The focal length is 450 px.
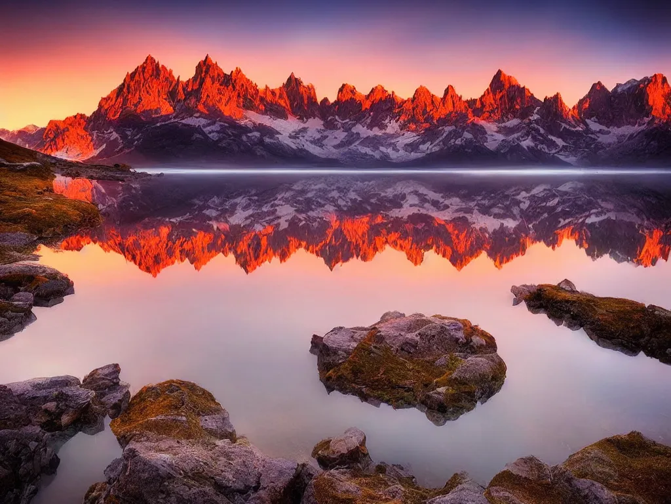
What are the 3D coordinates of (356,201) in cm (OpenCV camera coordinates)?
(368, -877, 7750)

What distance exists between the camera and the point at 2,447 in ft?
30.9

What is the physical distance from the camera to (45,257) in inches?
1187

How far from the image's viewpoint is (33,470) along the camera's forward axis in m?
9.63

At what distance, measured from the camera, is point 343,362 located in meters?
14.8

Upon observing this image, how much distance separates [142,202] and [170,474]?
6952 centimetres

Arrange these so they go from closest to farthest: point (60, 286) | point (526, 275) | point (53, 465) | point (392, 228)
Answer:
1. point (53, 465)
2. point (60, 286)
3. point (526, 275)
4. point (392, 228)

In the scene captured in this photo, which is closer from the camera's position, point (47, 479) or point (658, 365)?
point (47, 479)

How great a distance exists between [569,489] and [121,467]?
8842 mm

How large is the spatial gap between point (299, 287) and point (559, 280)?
1534 cm

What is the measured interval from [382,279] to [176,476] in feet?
61.6

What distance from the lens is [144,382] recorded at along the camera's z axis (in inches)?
555

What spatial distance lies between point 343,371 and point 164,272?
17.5m

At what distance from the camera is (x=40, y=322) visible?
61.8 feet

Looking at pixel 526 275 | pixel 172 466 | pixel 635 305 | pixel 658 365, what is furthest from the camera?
pixel 526 275

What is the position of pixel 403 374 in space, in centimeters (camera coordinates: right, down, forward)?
(216, 385, 1416)

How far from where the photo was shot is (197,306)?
69.4 ft

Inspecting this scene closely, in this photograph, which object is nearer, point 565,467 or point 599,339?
point 565,467

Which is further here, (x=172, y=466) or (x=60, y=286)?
(x=60, y=286)

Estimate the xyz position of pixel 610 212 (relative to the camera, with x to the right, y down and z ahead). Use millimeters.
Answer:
(36297, -5148, 59281)

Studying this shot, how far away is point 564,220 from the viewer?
5253 centimetres

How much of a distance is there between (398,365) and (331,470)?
218 inches

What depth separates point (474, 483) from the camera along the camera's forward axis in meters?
9.31
